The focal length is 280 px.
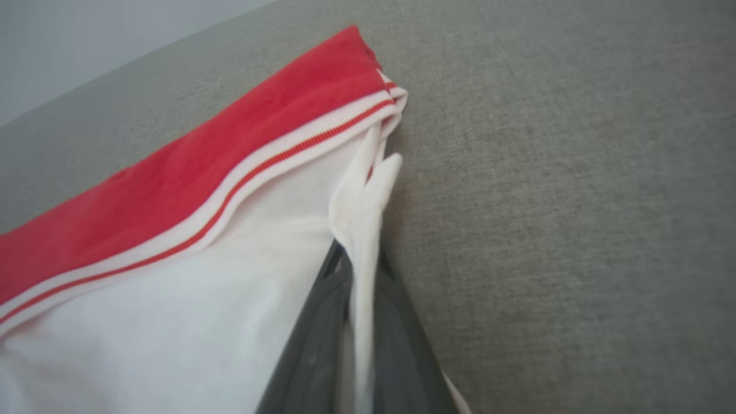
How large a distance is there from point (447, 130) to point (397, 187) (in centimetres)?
3.0

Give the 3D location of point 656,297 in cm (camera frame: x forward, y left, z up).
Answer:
(7.0, -7.5, -2.4)

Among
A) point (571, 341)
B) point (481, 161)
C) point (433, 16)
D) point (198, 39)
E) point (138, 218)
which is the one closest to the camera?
point (571, 341)

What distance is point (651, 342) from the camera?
0.066 metres

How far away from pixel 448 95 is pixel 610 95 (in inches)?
2.23

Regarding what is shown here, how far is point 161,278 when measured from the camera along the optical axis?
0.361 ft

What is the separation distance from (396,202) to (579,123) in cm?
6.8

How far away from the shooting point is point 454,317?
0.079m

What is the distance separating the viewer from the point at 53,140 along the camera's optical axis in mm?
194

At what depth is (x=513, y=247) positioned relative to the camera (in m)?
0.083

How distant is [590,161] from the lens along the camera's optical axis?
8.8cm

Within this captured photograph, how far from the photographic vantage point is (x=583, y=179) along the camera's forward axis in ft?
0.283

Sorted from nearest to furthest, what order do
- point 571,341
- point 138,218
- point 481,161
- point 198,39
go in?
point 571,341, point 481,161, point 138,218, point 198,39

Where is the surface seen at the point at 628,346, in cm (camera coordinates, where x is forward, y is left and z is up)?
(6.7, -6.5, -3.5)

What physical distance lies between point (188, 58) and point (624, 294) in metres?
0.266

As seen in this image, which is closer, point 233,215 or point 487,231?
point 487,231

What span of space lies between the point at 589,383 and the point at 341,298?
0.064m

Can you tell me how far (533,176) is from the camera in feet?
0.297

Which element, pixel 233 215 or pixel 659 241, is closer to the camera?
pixel 659 241

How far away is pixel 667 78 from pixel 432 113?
0.084 m

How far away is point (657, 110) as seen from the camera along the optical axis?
91mm

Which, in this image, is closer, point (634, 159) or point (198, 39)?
point (634, 159)

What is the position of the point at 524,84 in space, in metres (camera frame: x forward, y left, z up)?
(0.108, -0.061, 0.047)
